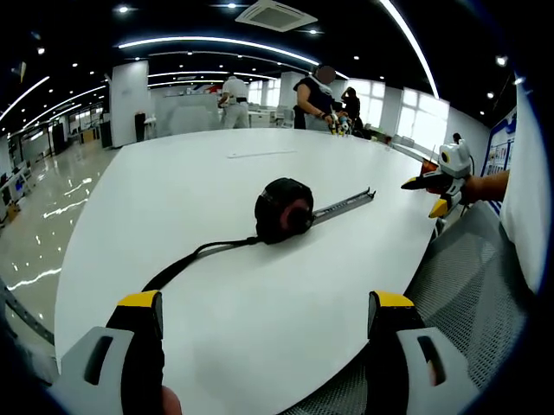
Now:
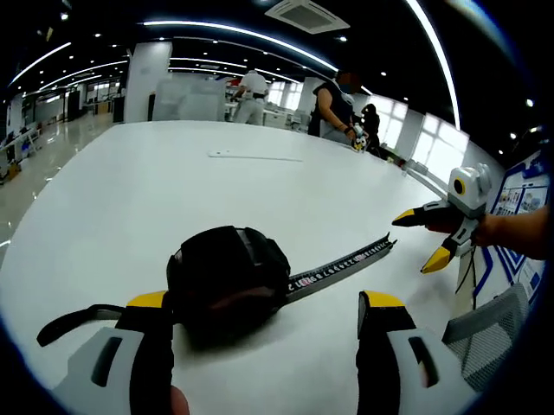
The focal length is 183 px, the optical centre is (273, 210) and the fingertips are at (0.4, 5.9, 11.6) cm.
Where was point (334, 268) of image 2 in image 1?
[335, 207]
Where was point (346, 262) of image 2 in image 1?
[342, 204]
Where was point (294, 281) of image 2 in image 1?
[314, 213]
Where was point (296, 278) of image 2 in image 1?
[314, 212]
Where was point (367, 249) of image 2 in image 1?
[354, 197]
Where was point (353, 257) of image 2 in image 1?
[346, 201]
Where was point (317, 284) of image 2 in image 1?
[327, 215]
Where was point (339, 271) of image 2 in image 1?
[339, 209]
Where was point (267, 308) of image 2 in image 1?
[305, 219]
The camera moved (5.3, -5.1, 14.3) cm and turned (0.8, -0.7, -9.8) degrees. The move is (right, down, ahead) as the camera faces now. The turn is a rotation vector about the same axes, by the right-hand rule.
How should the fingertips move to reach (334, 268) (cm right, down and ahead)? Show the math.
In image 1: (335, 207)
Lens distortion: too large to triangulate
Estimated depth ~ 20.8 cm
Right of the camera ~ 7.6 cm
Down from the camera ~ 7.2 cm
Offset = (right, down, depth) - fingertips = (7.6, 7.2, 20.8) - (0.4, 5.9, 11.6) = (7.2, 1.3, 9.2) cm
Between the fingers? no
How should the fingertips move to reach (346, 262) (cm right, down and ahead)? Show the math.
In image 1: (342, 204)
Lens distortion: too large to triangulate
Estimated depth ~ 22.2 cm
Right of the camera ~ 9.8 cm
Down from the camera ~ 6.9 cm
Offset = (right, down, depth) - fingertips = (9.8, 6.9, 22.2) - (0.4, 5.9, 11.6) = (9.4, 1.0, 10.6) cm
Between the fingers? no
